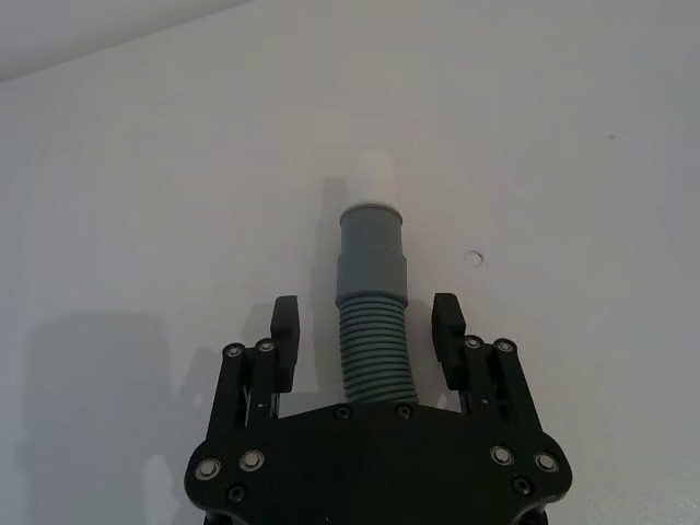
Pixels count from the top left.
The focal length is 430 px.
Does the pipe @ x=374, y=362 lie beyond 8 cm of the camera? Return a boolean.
true
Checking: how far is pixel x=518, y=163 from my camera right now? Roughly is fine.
around 20 cm
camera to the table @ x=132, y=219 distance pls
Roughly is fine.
around 22 cm
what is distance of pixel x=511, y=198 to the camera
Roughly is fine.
around 19 cm
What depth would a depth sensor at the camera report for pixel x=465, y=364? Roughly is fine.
around 14 cm
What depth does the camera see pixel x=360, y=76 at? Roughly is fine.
around 24 cm
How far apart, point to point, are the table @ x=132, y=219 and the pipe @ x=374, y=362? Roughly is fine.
around 15 cm
